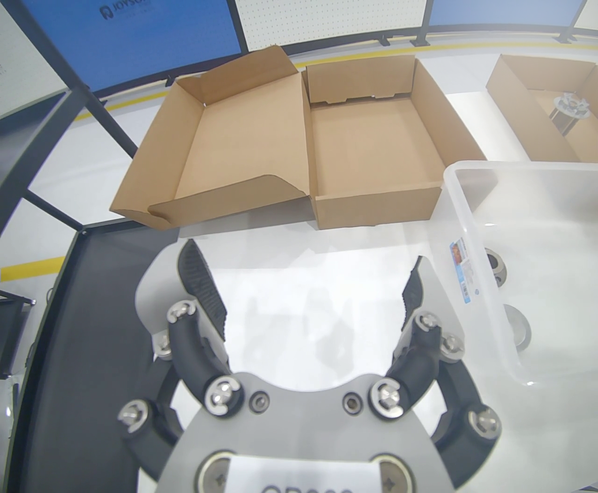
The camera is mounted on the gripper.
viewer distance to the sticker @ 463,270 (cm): 19.5
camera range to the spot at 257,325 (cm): 25.5
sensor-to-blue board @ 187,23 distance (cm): 105.9
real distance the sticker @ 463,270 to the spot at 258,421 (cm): 21.3
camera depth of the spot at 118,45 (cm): 110.0
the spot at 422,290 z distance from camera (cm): 9.8
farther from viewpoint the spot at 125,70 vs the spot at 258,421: spot at 125,70
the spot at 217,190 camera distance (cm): 22.8
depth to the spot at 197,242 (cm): 31.5
